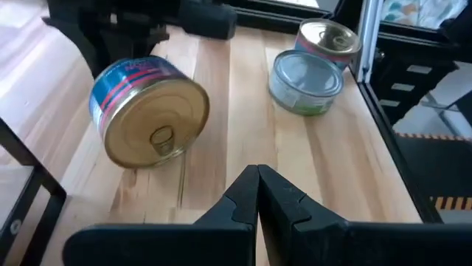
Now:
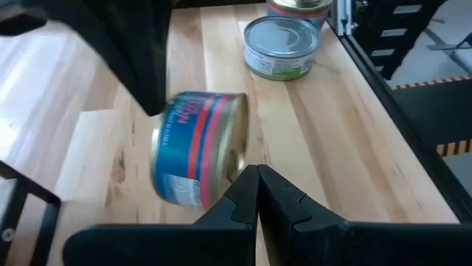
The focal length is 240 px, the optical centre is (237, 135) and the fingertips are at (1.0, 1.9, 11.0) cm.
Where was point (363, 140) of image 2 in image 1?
[370, 186]
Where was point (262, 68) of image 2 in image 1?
[286, 99]
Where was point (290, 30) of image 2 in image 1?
[316, 68]
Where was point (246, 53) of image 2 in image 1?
[272, 81]
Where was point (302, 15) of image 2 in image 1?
[329, 56]
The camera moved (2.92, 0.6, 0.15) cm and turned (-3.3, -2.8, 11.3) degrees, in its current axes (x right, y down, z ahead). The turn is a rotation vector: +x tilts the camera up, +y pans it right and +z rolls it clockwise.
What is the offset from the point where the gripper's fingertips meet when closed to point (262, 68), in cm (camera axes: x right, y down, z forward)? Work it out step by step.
In image 1: (286, 99)
Lens distortion: small
Corrected for the turn = (286, 99) rotated by (3.3, 2.8, -11.3) degrees = (289, 74)
Disparity in x = 289 - 262 = 27 px
Pixels from centre = 289 - 237 = 52 px
Depth = (focal length * move right - pixels from centre * move ahead) / disparity = (240 * 2.92 - 52 * 0.15) / 27 = (700.8 - 7.8) / 27 = 693 / 27 = 25.7 cm
Right of the camera = (x - centre x) * depth / focal length = (262 - 237) * 25.7 / 240 = 2.7 cm
Down from the camera = (y - centre y) * depth / focal length = (68 - 135) * 25.7 / 240 = -7.2 cm
From the fingertips = (right, down, depth) - fingertips = (2.7, -7.2, 25.7) - (1.0, 1.9, 11.0) = (1.7, -9.1, 14.7) cm
Between the fingers? no
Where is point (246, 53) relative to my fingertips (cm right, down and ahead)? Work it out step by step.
In image 1: (272, 81)
Lens distortion: small
Corrected for the turn = (272, 81) rotated by (3.3, 2.8, -11.3) degrees = (272, 59)
Disparity in x = 272 - 246 = 26 px
Pixels from centre = 272 - 237 = 35 px
Depth = (focal length * move right - pixels from centre * move ahead) / disparity = (240 * 2.92 - 35 * 0.15) / 26 = (700.8 - 5.25) / 26 = 695.55 / 26 = 26.8 cm
Right of the camera = (x - centre x) * depth / focal length = (246 - 237) * 26.8 / 240 = 1.0 cm
Down from the camera = (y - centre y) * depth / focal length = (53 - 135) * 26.8 / 240 = -9.2 cm
From the fingertips = (right, down, depth) - fingertips = (1.0, -9.2, 26.8) - (1.0, 1.9, 11.0) = (0.0, -11.1, 15.8) cm
Between the fingers? no
